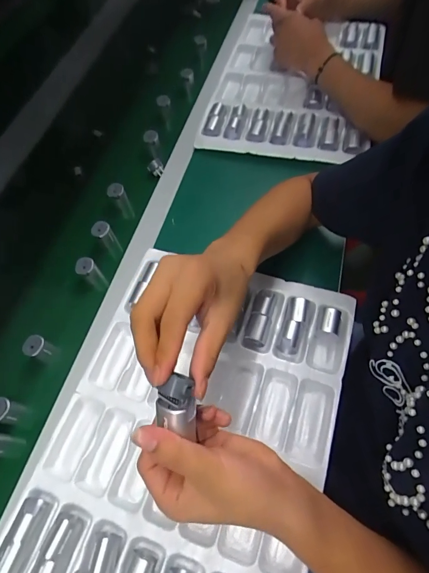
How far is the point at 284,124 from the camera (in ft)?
2.151

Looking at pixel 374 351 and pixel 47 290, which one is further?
pixel 47 290

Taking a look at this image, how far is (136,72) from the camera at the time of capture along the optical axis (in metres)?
0.795

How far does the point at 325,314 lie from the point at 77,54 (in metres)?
1.052

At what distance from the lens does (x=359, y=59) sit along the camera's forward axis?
73.0 cm

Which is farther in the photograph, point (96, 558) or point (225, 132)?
point (225, 132)

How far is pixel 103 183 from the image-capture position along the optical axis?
669 millimetres

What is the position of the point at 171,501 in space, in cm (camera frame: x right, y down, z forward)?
(-3.3, 16.7, 27.6)

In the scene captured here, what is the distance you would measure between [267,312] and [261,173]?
280mm

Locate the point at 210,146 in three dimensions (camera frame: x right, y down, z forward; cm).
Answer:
(-0.7, -26.2, 66.5)

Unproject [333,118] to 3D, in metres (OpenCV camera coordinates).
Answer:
(0.218, -0.307, 0.648)

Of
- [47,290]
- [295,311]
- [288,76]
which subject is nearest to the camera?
[295,311]

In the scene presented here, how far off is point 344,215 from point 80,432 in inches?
17.65

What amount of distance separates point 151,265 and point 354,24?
724 mm

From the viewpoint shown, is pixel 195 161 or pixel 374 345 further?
pixel 195 161

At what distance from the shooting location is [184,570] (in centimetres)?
36.6

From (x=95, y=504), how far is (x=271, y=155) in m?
0.583

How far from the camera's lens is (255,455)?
29.7cm

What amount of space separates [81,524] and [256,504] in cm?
23.9

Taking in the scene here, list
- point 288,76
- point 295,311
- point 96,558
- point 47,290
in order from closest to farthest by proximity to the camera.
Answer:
point 96,558 → point 295,311 → point 47,290 → point 288,76

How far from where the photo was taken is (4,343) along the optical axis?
60.8 centimetres

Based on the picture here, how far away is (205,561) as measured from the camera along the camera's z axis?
1.179 ft

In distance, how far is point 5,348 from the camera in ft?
1.991
